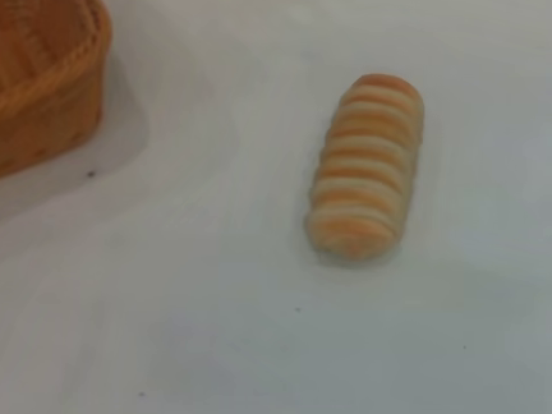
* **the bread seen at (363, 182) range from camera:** 49.0 centimetres.
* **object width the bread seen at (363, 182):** 6.2 centimetres.
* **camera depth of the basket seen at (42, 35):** 57.4 centimetres.
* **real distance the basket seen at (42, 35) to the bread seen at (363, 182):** 27.7 centimetres.
